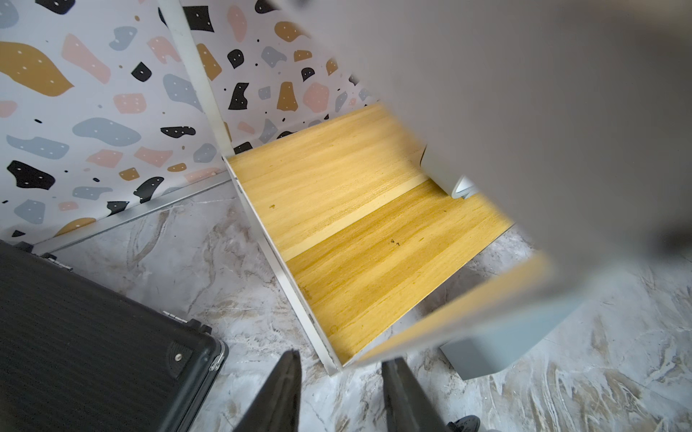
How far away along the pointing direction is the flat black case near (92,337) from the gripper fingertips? Around 4.0in to go.
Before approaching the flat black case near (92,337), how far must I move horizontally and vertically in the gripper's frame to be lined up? Move the gripper 9.5in to the left and 4.3in down.
